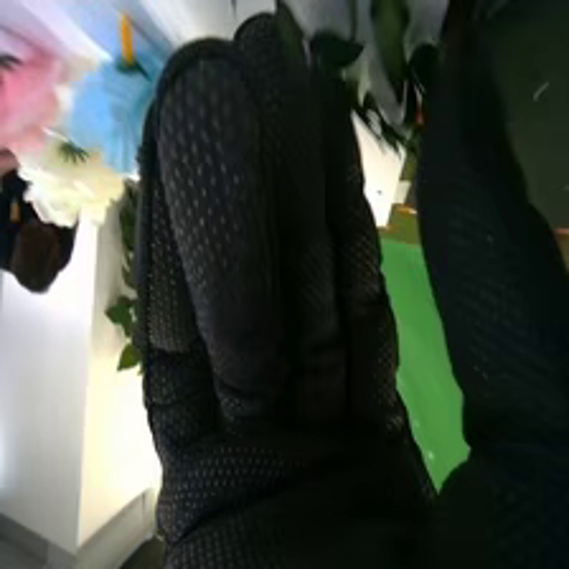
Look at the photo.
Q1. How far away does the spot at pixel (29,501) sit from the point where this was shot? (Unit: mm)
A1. Around 2748mm.

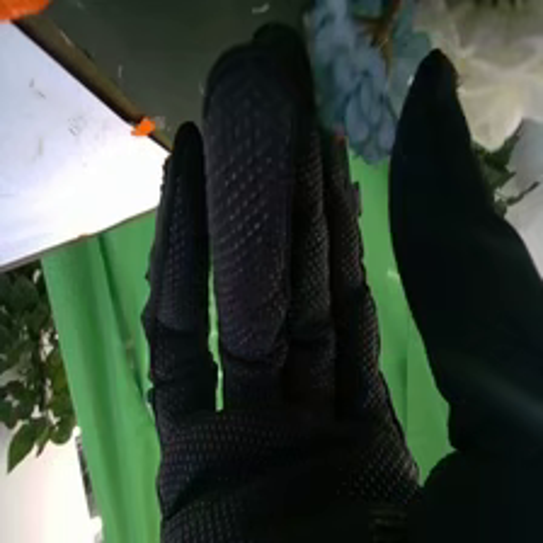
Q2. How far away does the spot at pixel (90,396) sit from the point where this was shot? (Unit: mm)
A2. Around 1233mm.

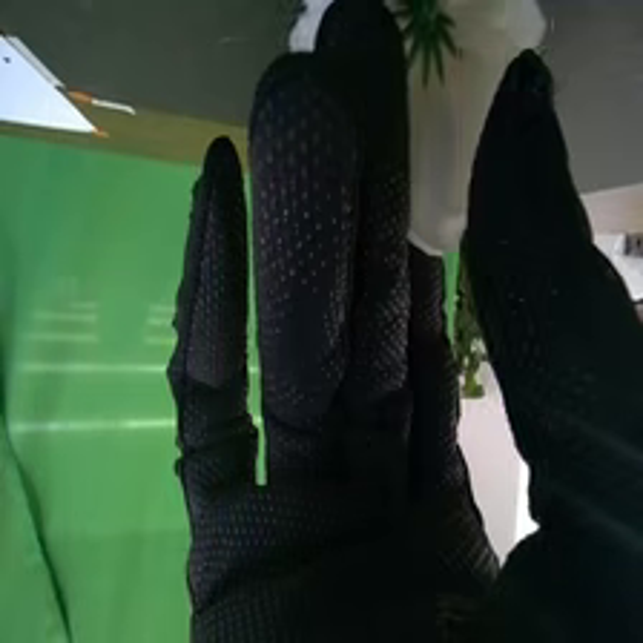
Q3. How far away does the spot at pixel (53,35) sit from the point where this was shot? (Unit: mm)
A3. Around 151mm.

